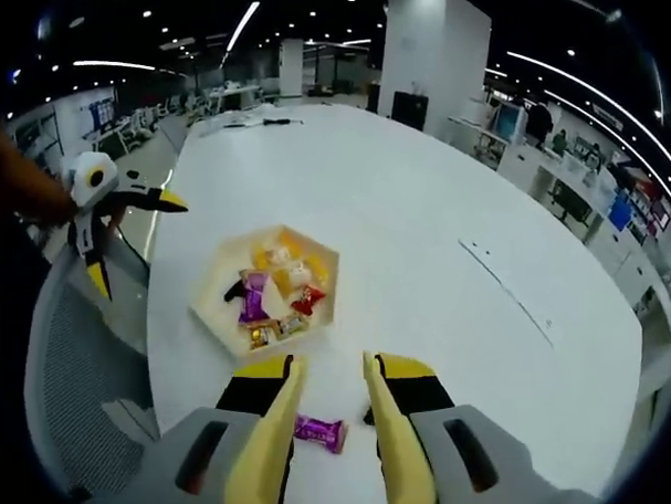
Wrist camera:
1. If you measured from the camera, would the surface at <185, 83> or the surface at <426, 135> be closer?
the surface at <426, 135>
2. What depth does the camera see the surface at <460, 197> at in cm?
57.7 cm
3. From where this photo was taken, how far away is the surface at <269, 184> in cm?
55.3 cm
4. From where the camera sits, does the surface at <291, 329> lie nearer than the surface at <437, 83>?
yes
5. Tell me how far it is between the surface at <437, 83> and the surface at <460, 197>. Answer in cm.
241.4 cm
